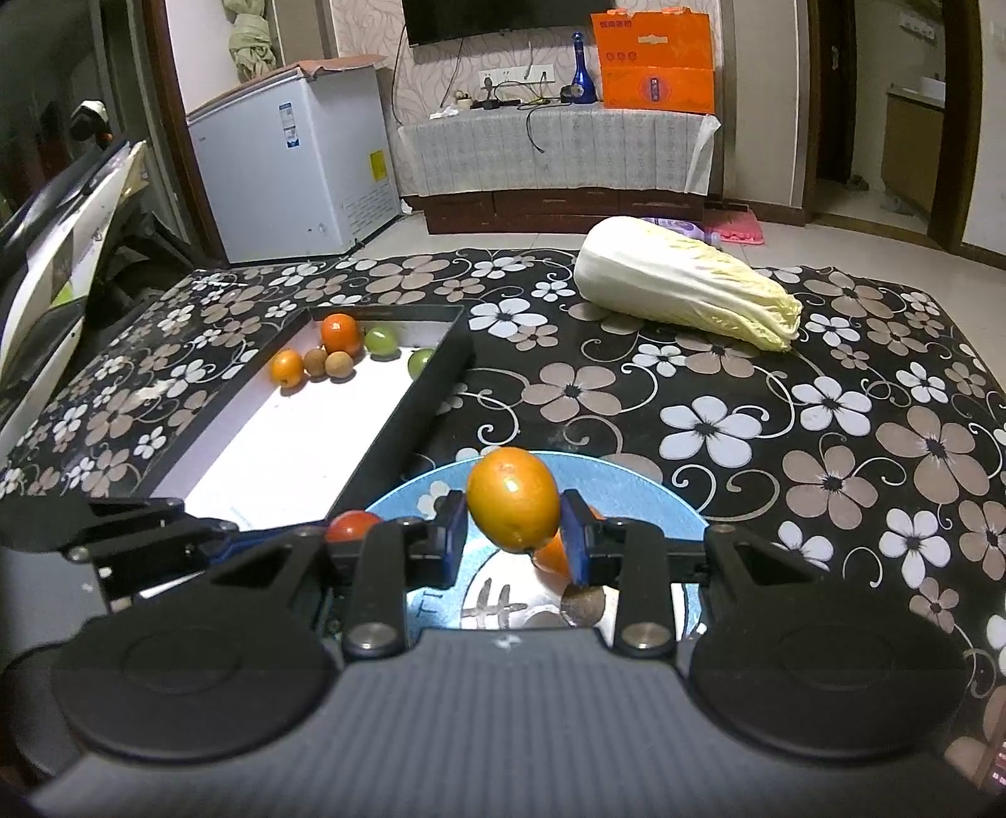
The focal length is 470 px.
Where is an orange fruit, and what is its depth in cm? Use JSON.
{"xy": [511, 489], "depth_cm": 13.4}
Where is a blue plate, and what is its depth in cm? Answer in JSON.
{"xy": [501, 592], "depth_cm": 22.2}
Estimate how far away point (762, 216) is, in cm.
183.6
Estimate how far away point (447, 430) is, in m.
0.332
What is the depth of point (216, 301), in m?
0.603
